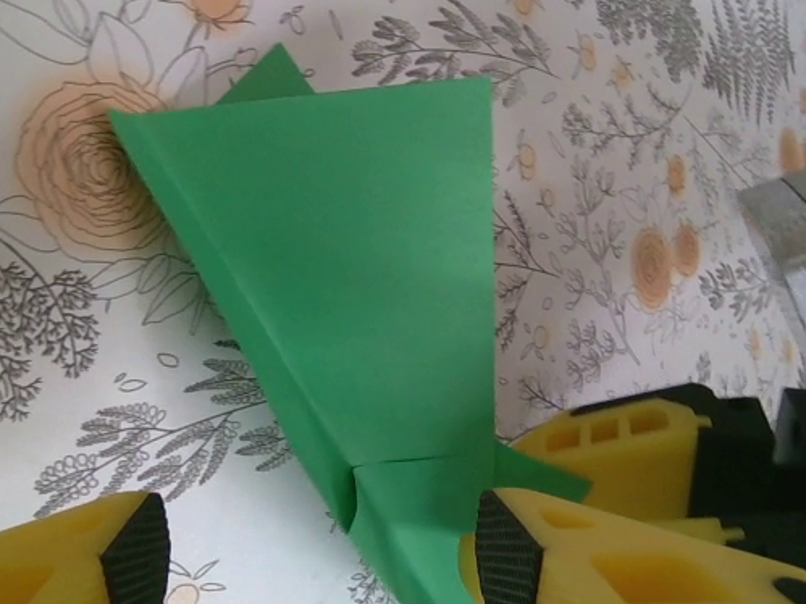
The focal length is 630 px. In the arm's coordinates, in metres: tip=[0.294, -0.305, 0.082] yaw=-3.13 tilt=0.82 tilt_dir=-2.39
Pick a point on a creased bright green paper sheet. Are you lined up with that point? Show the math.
Creased bright green paper sheet: pixel (328, 213)
Going straight down, the gripper lands at: (143, 452)
Error right in the image ≈ 0.032 m
Error up in the image ≈ 0.054 m
Image right, in the arm's axes = (cos(yaw), sin(yaw)) = (cos(-3.13), sin(-3.13)) = (-1.000, -0.012)
Image up, in the arm's axes = (-sin(yaw), cos(yaw)) = (0.012, -1.000)
Move = error right * image right + error up * image up = 0.032 * (-1.000, -0.012) + 0.054 * (0.012, -1.000) = (-0.031, -0.054) m
New position = tip + move = (0.294, -0.305) + (-0.031, -0.054) = (0.263, -0.359) m
Distance to move = sqrt((-0.031)^2 + (-0.054)^2) = 0.062 m
Lined up (within 0.02 m)? 0.062 >= 0.02, so no
